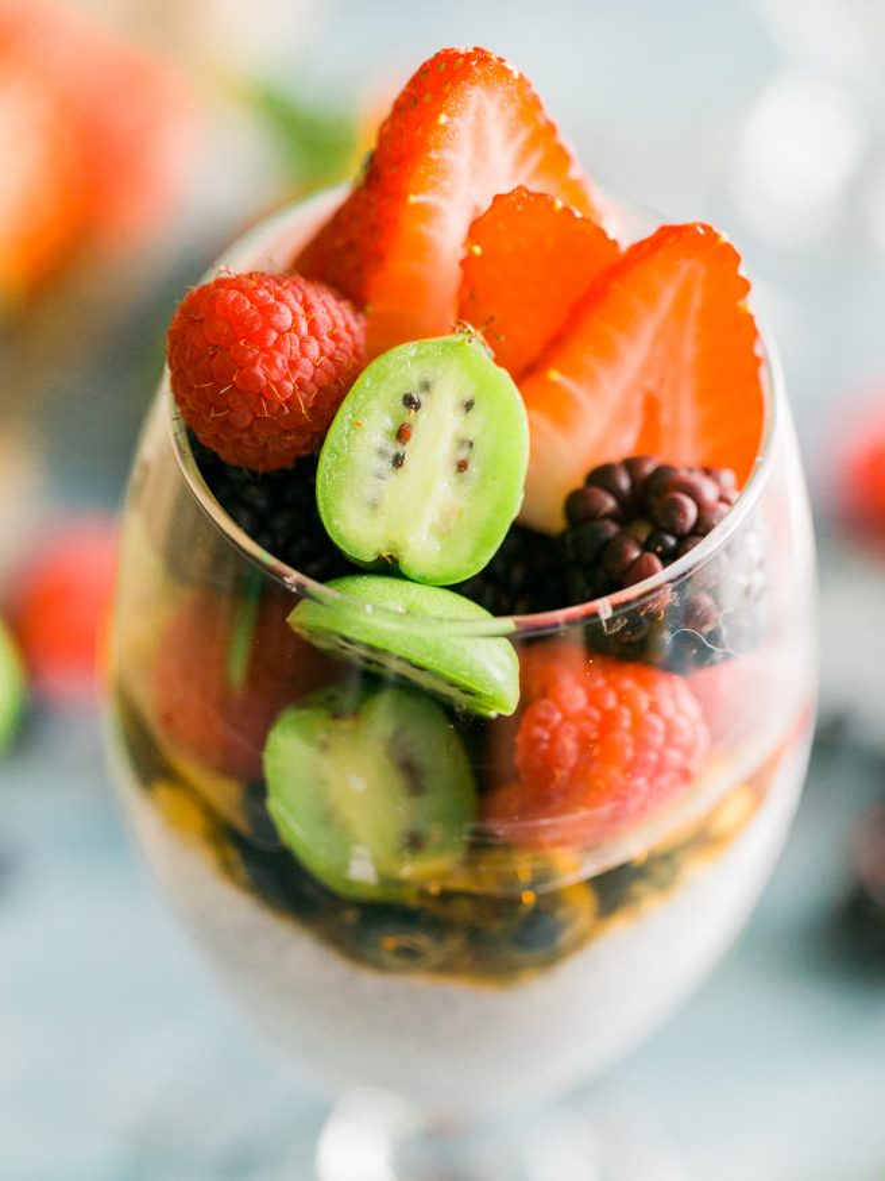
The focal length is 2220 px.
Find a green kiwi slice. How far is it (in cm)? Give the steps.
Position in the image: (425, 460)
Opposite edges: (395, 566), (463, 334)
Span in the image = √((463 − 395)² + (566 − 334)²) = 242 px
Actual span ≈ 2.5 cm
Depth = focal length × actual span ÷ span in the image = 2220 × 2.5 ÷ 242 = 22.9 cm
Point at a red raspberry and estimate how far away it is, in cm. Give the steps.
Position in the image: (595, 749)
Opposite edges: (501, 836), (676, 676)
Span in the image = √((676 − 501)² + (836 − 676)²) = 237 px
Actual span ≈ 2.5 cm
Depth = focal length × actual span ÷ span in the image = 2220 × 2.5 ÷ 237 = 23.4 cm
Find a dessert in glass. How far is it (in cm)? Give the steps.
Position in the image: (466, 617)
Opposite edges: (466, 1176), (482, 50)
Span in the image = √((482 − 466)² + (1176 − 50)²) = 1126 px
Actual span ≈ 12.6 cm
Depth = focal length × actual span ÷ span in the image = 2220 × 12.6 ÷ 1126 = 24.8 cm
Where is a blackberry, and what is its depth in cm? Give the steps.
Position in the image: (650, 541)
Opposite edges: (599, 469), (723, 655)
Span in the image = √((723 − 599)² + (655 − 469)²) = 224 px
Actual span ≈ 2.4 cm
Depth = focal length × actual span ÷ span in the image = 2220 × 2.4 ÷ 224 = 23.8 cm
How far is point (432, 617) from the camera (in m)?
0.227
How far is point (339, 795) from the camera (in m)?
0.242
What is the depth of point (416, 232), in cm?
25.0
